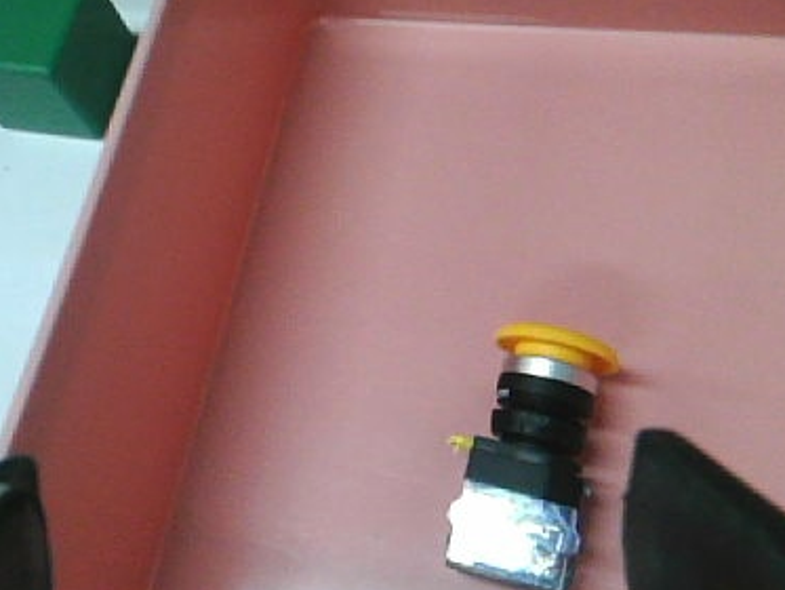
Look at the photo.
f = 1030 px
planar end effector move to the green cube at (41, 47) (meters): 0.109 to the left, then 0.003 up
fingertips to the pink bin at (649, 83) (meters): 0.293
depth of the green cube at (41, 47) (meters): 0.380
